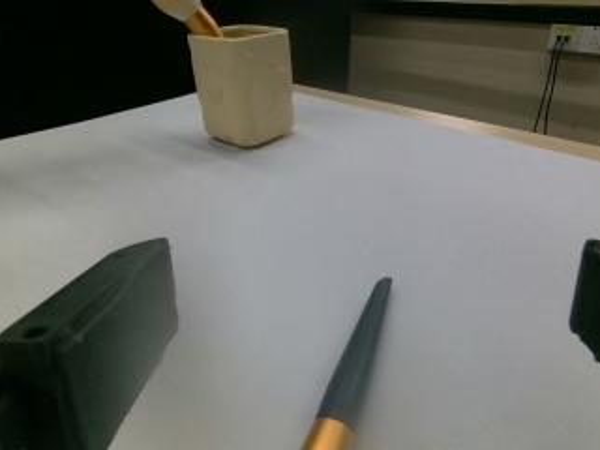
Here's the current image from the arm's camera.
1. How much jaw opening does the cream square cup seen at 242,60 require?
About 9.9 cm, judging by the image.
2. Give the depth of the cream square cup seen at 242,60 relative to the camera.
Looks like 38.0 cm.
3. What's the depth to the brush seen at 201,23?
The depth is 39.1 cm.
